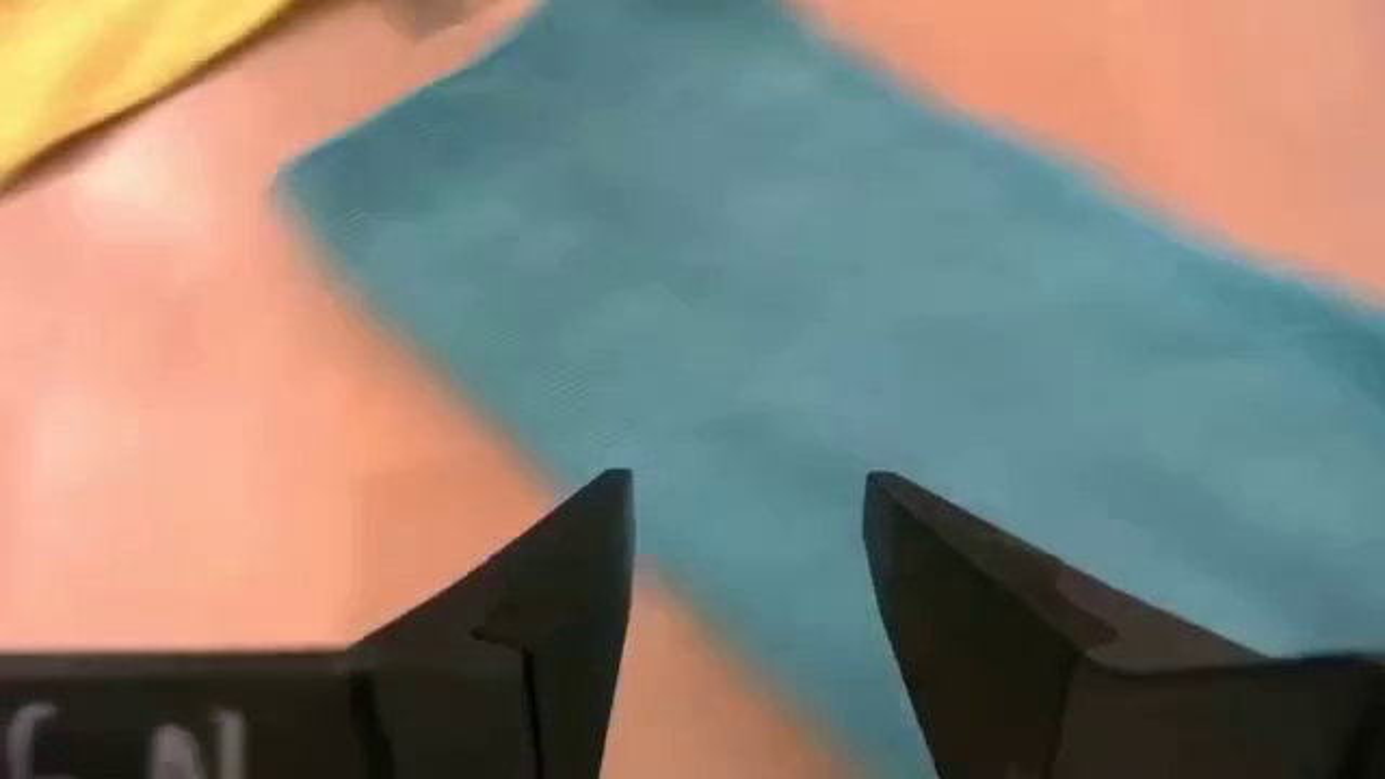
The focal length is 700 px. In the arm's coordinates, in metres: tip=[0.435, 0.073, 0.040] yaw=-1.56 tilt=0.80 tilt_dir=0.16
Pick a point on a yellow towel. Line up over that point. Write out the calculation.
Yellow towel: pixel (94, 53)
Where the gripper would land: (775, 565)
Offset right in the picture: about -0.212 m
Offset up in the picture: about 0.167 m
Picture right, in the arm's axes = (cos(yaw), sin(yaw)) = (cos(-1.56), sin(-1.56)) = (0.011, -1.000)
Picture up, in the arm's axes = (-sin(yaw), cos(yaw)) = (1.000, 0.011)
Move = offset right * picture right + offset up * picture up = -0.212 * (0.011, -1.000) + 0.167 * (1.000, 0.011) = (0.165, 0.214) m
New position = tip + move = (0.435, 0.073) + (0.165, 0.214) = (0.600, 0.287) m
Distance to move = sqrt(0.165^2 + 0.214^2) = 0.270 m
Lined up before the move (within 0.02 m)? 0.270 >= 0.02, so no
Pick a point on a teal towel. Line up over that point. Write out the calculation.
Teal towel: pixel (762, 288)
Where the gripper would land: (775, 565)
Offset right in the picture: about 0.001 m
Offset up in the picture: about 0.067 m
Picture right, in the arm's axes = (cos(yaw), sin(yaw)) = (cos(-1.56), sin(-1.56)) = (0.011, -1.000)
Picture up, in the arm's axes = (-sin(yaw), cos(yaw)) = (1.000, 0.011)
Move = offset right * picture right + offset up * picture up = 0.001 * (0.011, -1.000) + 0.067 * (1.000, 0.011) = (0.067, 0.000) m
New position = tip + move = (0.435, 0.073) + (0.067, 0.000) = (0.502, 0.073) m
Distance to move = sqrt(0.067^2 + 0.000^2) = 0.067 m
Lined up before the move (within 0.02 m)? 0.067 >= 0.02, so no
